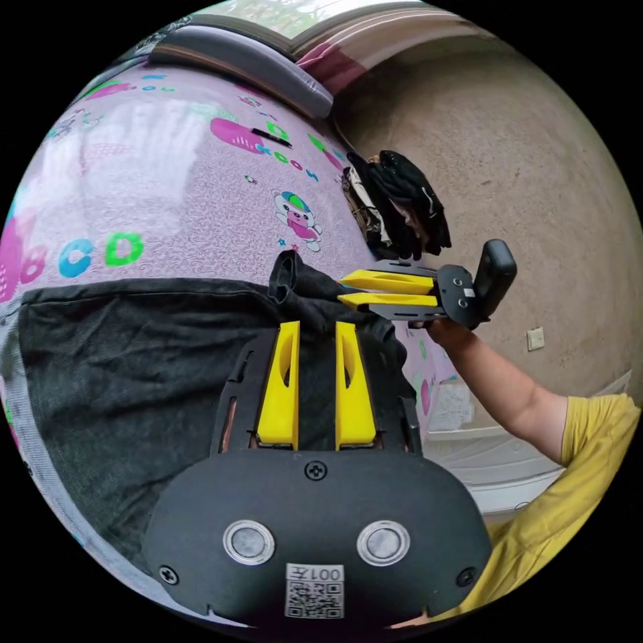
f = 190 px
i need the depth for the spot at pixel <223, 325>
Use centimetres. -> ~17.8 cm
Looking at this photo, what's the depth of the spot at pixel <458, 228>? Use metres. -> ~0.724 m
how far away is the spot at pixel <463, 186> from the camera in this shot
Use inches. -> ~25.1 in
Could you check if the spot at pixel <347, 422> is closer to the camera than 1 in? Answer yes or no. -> No
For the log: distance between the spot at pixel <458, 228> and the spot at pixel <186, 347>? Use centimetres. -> ~110.2 cm
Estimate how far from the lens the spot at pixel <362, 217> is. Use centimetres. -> ~54.4 cm
